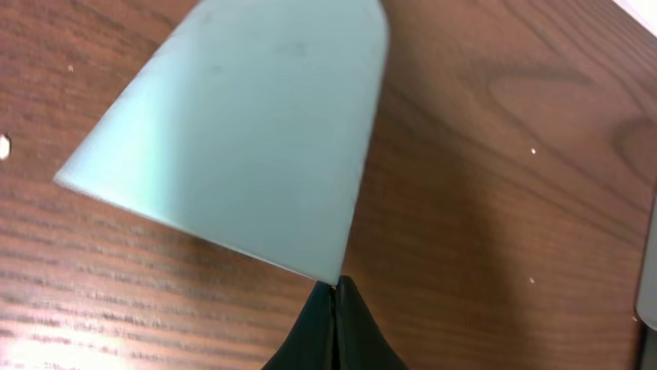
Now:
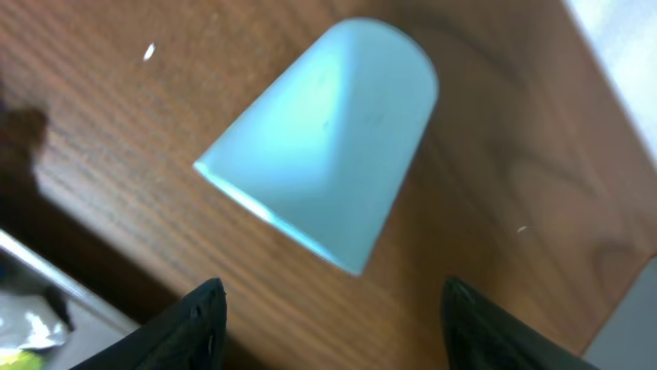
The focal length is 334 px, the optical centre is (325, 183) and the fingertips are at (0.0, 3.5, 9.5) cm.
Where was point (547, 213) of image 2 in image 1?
[551, 121]
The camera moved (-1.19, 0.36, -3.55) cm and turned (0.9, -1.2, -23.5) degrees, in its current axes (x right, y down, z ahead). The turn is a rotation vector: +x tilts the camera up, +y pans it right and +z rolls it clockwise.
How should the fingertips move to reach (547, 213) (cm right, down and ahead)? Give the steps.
In image 1: (551, 121)
Lens distortion: small
With the camera's turn undone = (551, 121) rotated by (-0.9, 1.2, 23.5) degrees = (566, 223)
Disparity in x = 566 - 547 = 19 px
Pixels from centre = 566 - 325 = 241 px
Depth = (focal length * move right - pixels from centre * move ahead) / disparity = (334 * (-1.19) - 241 * (-3.55)) / 19 = (-397.46 - (-855.55)) / 19 = 458.09 / 19 = 24.1 cm
Right of the camera ≈ 16.2 cm
Down from the camera ≈ 2.2 cm
Offset = (right, down, depth) - fingertips = (16.2, 2.2, 24.1) - (0.0, 3.5, 9.5) = (16.2, -1.3, 14.6) cm
Between the fingers? no
